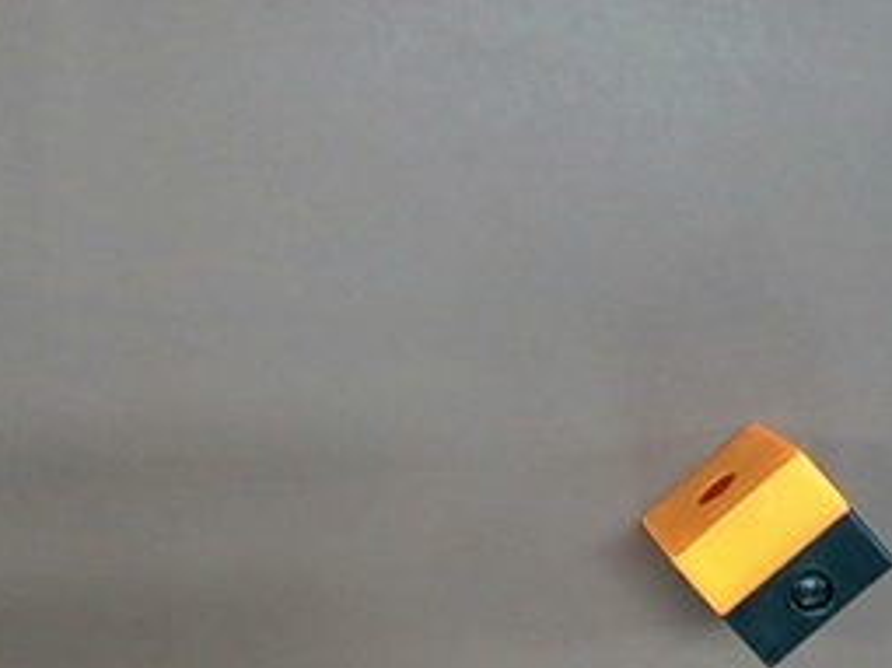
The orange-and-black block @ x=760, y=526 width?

Somewhere near 7.2cm.

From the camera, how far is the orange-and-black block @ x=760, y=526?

Looks like 57.3cm.

